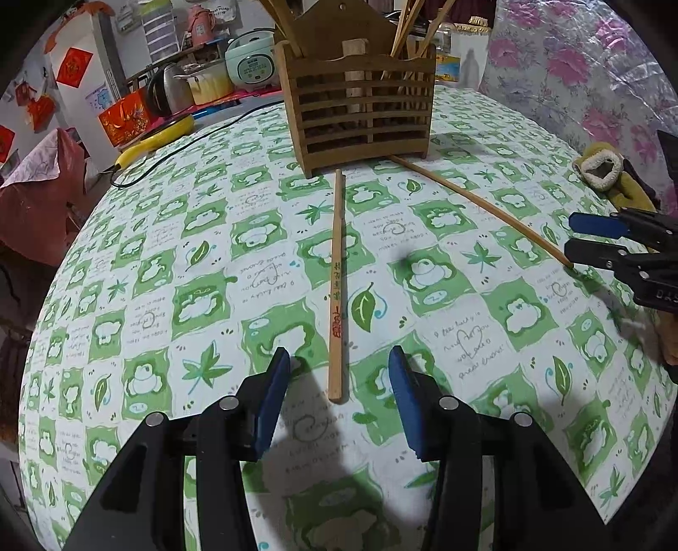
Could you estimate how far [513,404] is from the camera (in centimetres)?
10.2

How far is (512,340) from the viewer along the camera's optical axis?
0.124m

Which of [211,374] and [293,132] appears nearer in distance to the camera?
[211,374]

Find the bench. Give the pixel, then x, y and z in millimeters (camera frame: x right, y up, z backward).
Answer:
[169, 254], at (-143, 29, -182)

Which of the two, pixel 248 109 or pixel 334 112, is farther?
pixel 248 109

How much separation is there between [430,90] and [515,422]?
0.278 m

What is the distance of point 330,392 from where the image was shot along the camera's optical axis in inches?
4.49

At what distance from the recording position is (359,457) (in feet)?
0.316

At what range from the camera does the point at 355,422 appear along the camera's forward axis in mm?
107

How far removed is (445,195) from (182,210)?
25.6cm

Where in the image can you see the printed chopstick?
[337,288]

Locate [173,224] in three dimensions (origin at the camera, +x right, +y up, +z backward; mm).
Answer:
(-161, 62, -209)

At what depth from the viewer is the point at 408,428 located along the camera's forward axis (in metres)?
0.077

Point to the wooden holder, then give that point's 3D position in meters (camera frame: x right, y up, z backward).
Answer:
(360, 106), at (0.019, 0.168, -0.196)

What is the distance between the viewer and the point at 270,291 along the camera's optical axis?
154 millimetres

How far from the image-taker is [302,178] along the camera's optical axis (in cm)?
23.5

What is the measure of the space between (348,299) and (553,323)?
0.449ft

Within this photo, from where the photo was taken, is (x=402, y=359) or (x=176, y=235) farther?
(x=176, y=235)

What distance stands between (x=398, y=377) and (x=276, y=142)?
329 millimetres

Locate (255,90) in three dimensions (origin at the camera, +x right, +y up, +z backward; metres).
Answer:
(-0.284, 0.663, -0.649)
